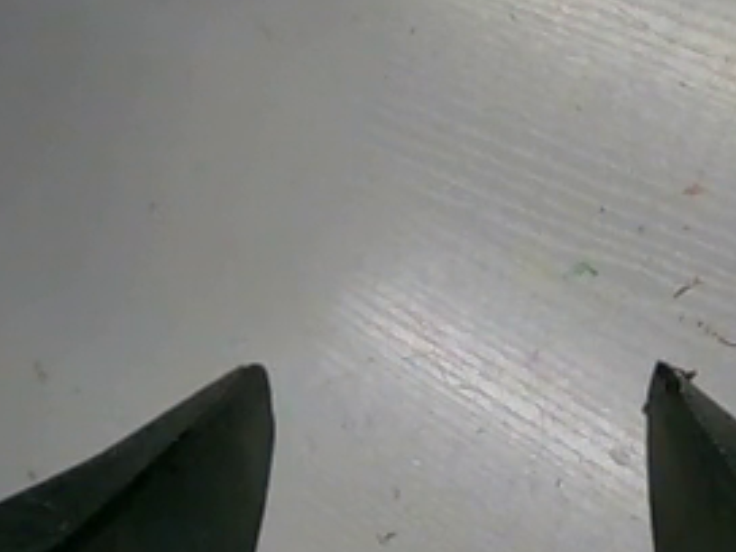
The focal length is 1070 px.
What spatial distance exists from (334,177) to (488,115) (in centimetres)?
5.9

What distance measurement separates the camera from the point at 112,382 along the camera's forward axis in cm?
40.9

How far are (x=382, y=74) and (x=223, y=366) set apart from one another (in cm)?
11.6

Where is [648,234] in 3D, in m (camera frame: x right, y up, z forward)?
(0.080, 0.012, 0.298)

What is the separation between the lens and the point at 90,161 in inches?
16.48

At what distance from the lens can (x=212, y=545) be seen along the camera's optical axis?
122 mm

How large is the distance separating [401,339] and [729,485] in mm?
246

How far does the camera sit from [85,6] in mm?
422

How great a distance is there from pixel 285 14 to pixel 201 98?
1.77 inches

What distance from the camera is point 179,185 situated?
1.291 ft

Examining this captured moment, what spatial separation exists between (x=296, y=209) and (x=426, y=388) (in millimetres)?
77

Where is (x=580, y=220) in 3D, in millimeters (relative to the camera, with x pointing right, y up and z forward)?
(63, 16, 309)

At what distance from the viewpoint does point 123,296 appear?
40.7 cm

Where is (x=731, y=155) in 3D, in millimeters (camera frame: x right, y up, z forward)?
(101, 33, 285)

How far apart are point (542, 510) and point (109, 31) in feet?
0.798

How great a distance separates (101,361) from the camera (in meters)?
0.412

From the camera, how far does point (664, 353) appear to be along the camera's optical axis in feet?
0.966

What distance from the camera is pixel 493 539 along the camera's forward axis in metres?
0.321
